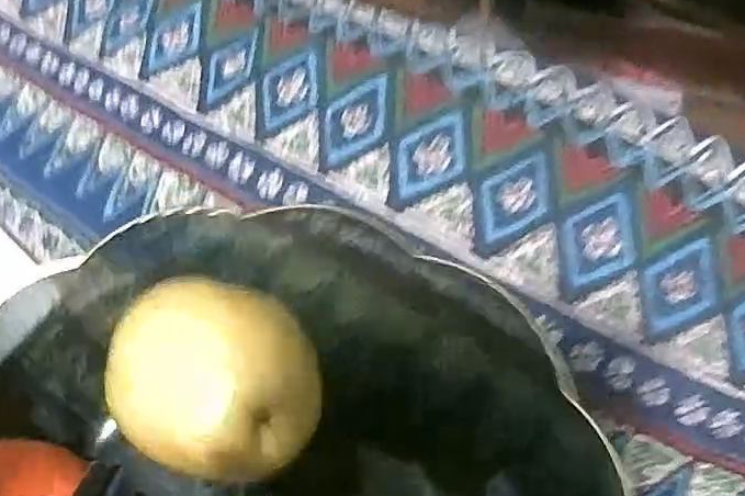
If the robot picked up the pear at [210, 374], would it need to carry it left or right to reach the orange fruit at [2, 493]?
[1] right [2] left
2
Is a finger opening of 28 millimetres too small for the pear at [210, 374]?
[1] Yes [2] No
1
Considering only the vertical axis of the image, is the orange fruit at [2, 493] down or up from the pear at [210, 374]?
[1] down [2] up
1
